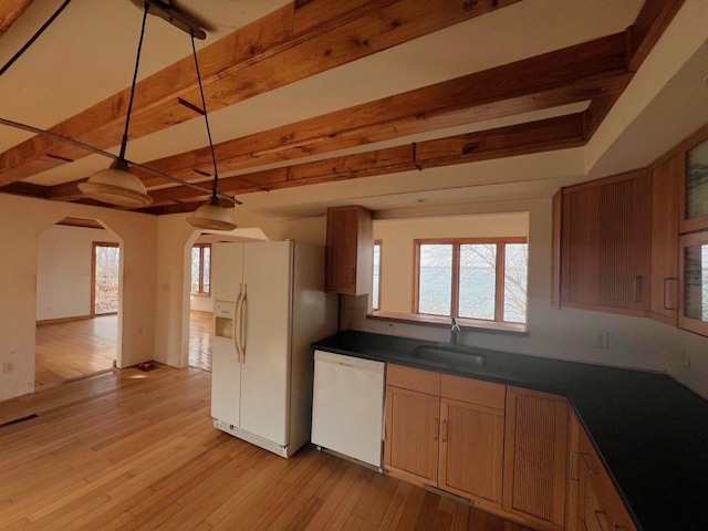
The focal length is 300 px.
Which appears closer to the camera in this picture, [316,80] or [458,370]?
[316,80]

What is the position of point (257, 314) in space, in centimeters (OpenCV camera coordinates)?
(-85, 43, 259)

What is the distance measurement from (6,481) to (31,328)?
203cm

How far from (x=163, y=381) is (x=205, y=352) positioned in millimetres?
1309

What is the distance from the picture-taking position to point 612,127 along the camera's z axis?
131 cm

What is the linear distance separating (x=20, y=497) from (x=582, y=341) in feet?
13.2

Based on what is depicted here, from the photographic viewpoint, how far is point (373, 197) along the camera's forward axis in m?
2.41

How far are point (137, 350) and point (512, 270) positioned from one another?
6.35 m

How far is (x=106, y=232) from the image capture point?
767cm

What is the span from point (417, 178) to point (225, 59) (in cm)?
146

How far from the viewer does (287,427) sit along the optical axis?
8.05 ft

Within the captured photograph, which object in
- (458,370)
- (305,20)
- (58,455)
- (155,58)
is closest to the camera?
(305,20)

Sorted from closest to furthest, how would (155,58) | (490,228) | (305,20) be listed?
(305,20) → (155,58) → (490,228)

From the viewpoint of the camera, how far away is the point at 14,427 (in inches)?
108

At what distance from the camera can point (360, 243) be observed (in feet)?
8.96

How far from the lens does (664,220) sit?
1424 mm

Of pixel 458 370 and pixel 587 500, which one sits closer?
pixel 587 500

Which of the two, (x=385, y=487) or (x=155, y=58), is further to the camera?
(x=385, y=487)

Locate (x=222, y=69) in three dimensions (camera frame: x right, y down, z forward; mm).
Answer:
(-506, -757, 1139)

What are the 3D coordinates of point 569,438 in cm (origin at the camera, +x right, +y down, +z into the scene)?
(125, 100, 171)

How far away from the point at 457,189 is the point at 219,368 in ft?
8.67

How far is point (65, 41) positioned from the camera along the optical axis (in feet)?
3.85

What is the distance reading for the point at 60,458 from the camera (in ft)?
7.68
